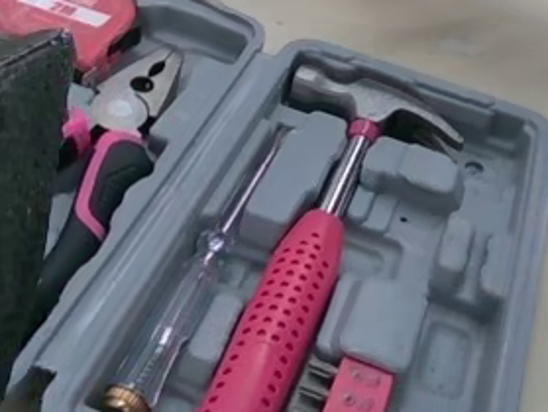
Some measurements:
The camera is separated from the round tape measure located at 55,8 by 12.7 inches.
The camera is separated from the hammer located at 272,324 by 9.1 inches.
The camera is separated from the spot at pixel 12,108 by 3.1 inches.
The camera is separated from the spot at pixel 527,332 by 9.5 inches.
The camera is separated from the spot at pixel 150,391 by 8.7 inches.
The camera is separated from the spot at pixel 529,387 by 9.8 inches.
